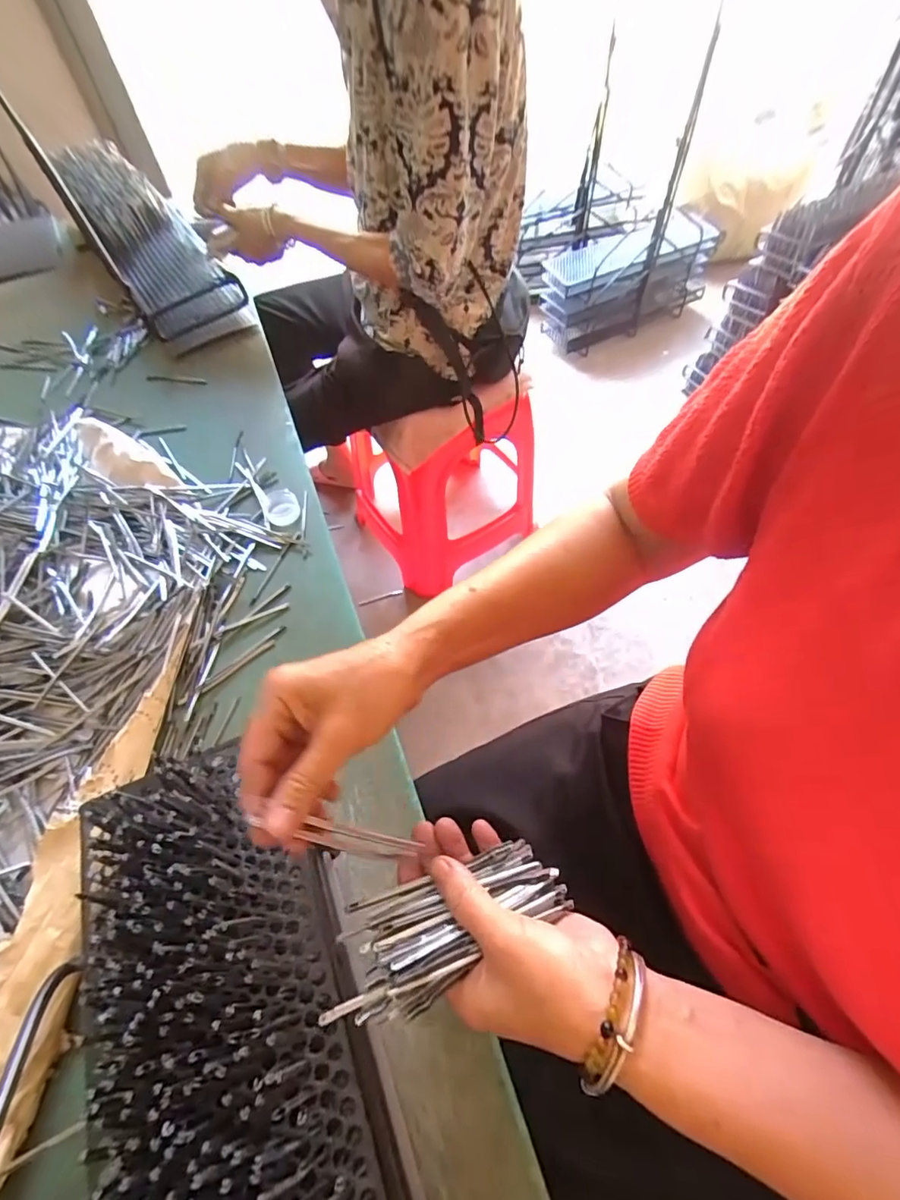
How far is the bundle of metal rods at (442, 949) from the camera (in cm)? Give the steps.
Edges: (325, 1012), (564, 915)
Actual size: about 14.4 cm
Size in pixels = sqrt((564 - 325)^2 + (1012 - 915)^2) = 258 px
Focal length: about 500 px
Distance from the camera = focal length * actual size / size in pixels = 500 * 14.4 / 258 = 27.9 cm
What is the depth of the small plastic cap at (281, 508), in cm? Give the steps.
Edges: (283, 488), (283, 529)
Actual size: about 4.9 cm
Size in pixels = 529 - 488 = 41 px
Distance from the camera = focal length * actual size / size in pixels = 500 * 4.9 / 41 = 59.8 cm
